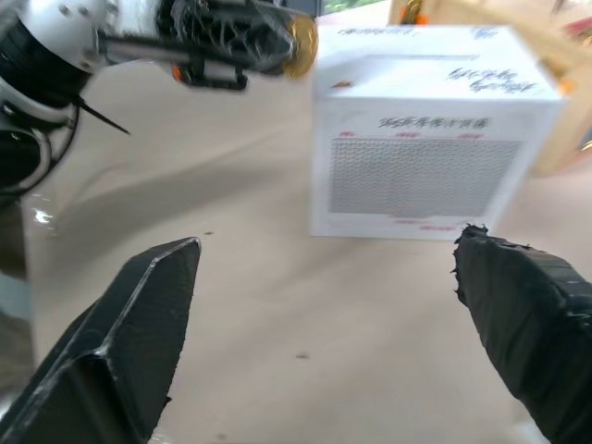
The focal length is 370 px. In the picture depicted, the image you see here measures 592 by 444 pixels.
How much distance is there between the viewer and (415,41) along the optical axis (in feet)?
0.914

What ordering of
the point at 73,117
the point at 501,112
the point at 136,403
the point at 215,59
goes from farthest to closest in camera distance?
the point at 73,117
the point at 501,112
the point at 215,59
the point at 136,403

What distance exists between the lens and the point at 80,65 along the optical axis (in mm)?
257

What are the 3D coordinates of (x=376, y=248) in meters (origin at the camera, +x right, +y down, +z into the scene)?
(0.079, 0.024, 0.333)

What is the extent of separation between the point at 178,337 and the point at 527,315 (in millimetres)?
74

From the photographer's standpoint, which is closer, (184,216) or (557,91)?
(557,91)

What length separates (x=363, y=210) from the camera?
30.6 centimetres

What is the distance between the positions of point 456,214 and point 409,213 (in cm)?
3.8

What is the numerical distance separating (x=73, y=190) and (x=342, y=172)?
0.920 ft

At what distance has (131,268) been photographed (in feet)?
0.242

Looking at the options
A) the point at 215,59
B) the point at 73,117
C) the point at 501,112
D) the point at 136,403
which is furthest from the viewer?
the point at 73,117

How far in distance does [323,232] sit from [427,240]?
94 mm

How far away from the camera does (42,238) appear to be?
33.6 centimetres

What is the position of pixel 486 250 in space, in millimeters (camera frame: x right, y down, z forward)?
(47, 7, 86)

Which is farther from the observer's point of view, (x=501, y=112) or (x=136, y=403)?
(x=501, y=112)

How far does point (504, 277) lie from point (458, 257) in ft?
0.079

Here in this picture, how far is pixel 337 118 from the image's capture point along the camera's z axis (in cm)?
24.8

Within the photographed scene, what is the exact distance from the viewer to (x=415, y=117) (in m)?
0.241

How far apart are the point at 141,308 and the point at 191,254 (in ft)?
0.096

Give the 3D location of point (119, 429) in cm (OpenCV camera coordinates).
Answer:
(-3.0, 3.7, 6.4)

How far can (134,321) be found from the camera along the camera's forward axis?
65 millimetres

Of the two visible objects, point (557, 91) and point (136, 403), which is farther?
point (557, 91)

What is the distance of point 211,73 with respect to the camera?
0.189 meters
